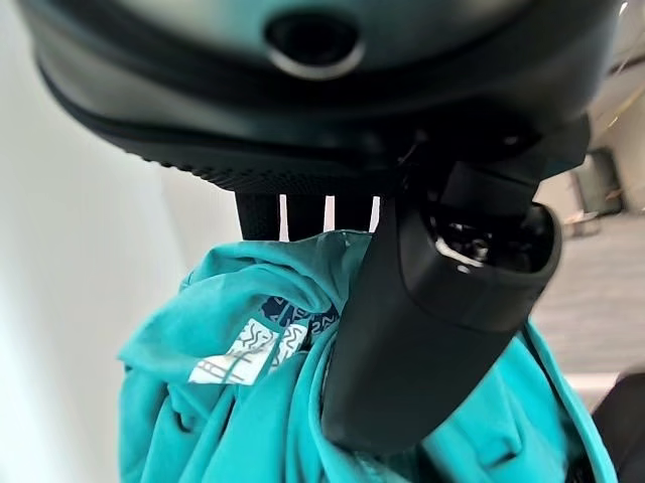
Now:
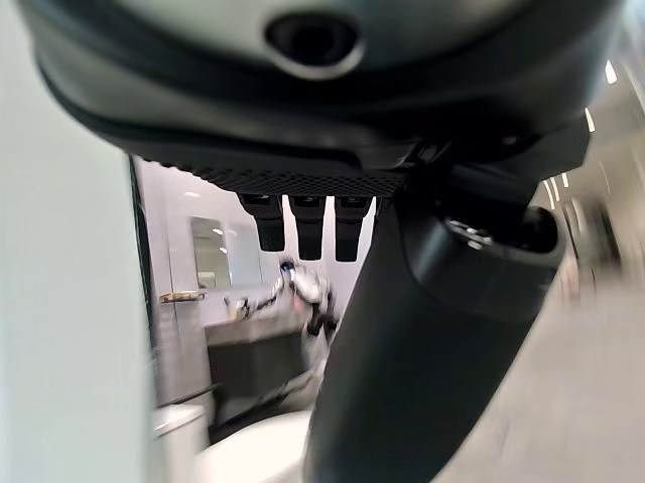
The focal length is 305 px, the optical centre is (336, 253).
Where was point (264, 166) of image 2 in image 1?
on the gripper
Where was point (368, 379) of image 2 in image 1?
on the gripper
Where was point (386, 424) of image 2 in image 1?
on the gripper
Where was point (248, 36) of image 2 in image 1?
on the gripper
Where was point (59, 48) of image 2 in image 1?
on the gripper
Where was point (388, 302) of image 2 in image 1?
on the gripper
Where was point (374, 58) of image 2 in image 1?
on the gripper
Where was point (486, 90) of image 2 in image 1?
on the gripper
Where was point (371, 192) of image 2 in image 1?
on the gripper
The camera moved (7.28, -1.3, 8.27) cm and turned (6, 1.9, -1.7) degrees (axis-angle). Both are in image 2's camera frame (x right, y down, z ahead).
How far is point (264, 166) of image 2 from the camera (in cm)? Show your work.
Same point in image 1: it moves with the camera, so can't triangulate
Depth ≈ 7.0 cm
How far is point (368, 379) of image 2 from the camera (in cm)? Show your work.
Same point in image 1: it moves with the camera, so can't triangulate
Depth ≈ 7.8 cm
